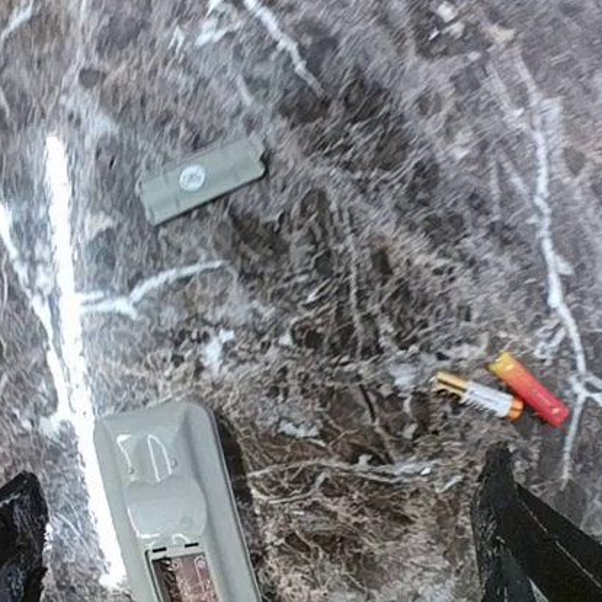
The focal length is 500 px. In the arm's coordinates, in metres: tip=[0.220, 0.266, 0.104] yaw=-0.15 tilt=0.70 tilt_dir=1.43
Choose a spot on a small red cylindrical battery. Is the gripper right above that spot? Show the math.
Small red cylindrical battery: pixel (508, 368)
Where the gripper would land: (260, 446)
Error right in the image ≈ 0.104 m
Error up in the image ≈ 0.028 m
Image right, in the arm's axes = (cos(yaw), sin(yaw)) = (cos(-0.15), sin(-0.15)) = (0.989, -0.149)
Image up, in the arm's axes = (-sin(yaw), cos(yaw)) = (0.149, 0.989)
Move = error right × image right + error up × image up = 0.104 × (0.989, -0.149) + 0.028 × (0.149, 0.989) = (0.107, 0.012) m
Target = tip + move = (0.220, 0.266) + (0.107, 0.012) = (0.327, 0.278) m
Length of the move = √(0.107² + 0.012²) = 0.108 m
Lined up (within 0.02 m)? 0.108 ≥ 0.02, so no
